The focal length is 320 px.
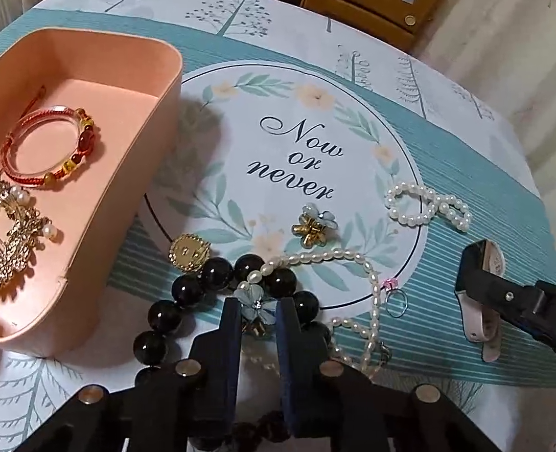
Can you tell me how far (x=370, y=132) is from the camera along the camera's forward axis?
23.0 cm

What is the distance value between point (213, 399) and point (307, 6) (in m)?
0.945

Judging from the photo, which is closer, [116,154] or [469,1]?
[116,154]

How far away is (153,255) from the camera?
141 mm

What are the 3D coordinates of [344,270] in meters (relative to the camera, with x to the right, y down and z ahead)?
(0.036, 0.024, 0.168)

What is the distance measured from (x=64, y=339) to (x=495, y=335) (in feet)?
0.798

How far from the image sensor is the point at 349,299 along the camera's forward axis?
161mm

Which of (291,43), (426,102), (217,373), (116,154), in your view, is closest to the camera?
(217,373)

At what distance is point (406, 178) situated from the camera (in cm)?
21.8

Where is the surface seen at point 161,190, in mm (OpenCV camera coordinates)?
(-61, -19, 158)

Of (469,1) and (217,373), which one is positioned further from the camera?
(469,1)

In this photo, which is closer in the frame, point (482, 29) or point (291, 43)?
point (291, 43)

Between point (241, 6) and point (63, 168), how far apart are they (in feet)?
0.880

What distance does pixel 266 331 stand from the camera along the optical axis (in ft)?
0.450

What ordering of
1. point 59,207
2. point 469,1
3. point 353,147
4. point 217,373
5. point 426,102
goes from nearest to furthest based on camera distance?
point 217,373, point 59,207, point 353,147, point 426,102, point 469,1

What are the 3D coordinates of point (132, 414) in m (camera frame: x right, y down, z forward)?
(-0.034, 0.045, 0.059)

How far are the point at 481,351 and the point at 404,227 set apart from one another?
0.105m

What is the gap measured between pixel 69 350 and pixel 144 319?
0.128 ft

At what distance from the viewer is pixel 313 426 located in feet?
0.211

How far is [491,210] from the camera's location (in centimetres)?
24.2

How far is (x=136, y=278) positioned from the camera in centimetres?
13.4

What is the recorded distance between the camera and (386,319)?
0.162m

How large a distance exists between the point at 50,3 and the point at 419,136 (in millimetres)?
417
